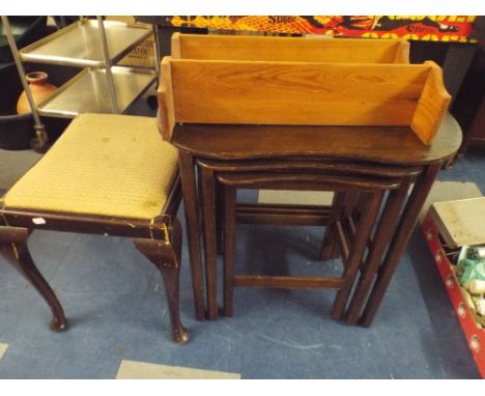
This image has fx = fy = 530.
Query: What distance separates the largest nesting table from the camera? Use feet.
Result: About 3.5 feet
Query: How do the small vase and point (x=140, y=297) compare, which is closer to the camera?
Result: Point (x=140, y=297)
Query: Depth of point (x=290, y=340) from the viewer? Use feet.
Result: About 4.7 feet
Query: How far into the scene is point (x=39, y=209), counting from the camera? Use feet.
Result: About 3.9 feet
Query: I need to know if point (x=269, y=160) is closer than 7 feet to the camera.
Result: Yes
